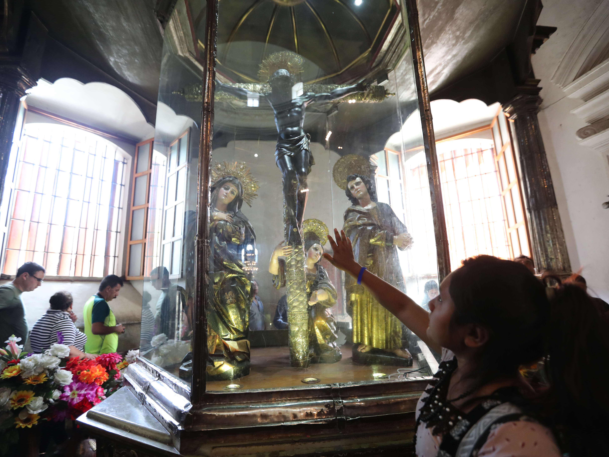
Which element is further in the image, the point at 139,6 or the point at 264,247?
the point at 139,6

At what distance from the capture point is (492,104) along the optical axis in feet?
12.9

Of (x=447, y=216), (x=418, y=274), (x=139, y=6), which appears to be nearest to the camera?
(x=418, y=274)

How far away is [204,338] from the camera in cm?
122

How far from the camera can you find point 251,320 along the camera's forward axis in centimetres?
206

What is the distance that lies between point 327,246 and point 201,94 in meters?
1.18

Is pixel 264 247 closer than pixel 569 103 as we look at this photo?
Yes

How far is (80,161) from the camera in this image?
19.3 feet

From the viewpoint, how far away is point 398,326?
2.03 metres

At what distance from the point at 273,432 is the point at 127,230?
18.2ft

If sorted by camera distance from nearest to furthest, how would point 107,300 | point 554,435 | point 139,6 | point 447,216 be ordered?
point 554,435 < point 139,6 < point 107,300 < point 447,216

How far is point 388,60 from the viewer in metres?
2.45

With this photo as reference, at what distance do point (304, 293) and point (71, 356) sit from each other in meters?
1.87

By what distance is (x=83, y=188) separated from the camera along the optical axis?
19.2ft

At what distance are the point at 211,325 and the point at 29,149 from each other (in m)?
5.49

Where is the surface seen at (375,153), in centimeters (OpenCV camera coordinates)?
(47, -50, 237)

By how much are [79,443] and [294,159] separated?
2.22 m

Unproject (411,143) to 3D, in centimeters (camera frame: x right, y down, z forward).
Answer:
(62, -50, 207)

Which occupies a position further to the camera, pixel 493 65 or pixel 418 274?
pixel 493 65

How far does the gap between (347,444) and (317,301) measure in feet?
3.46

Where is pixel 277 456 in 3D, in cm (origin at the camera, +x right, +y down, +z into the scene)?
(-9, 72, 111)

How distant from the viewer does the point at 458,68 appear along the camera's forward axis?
356cm

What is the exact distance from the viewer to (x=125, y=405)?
57.1 inches
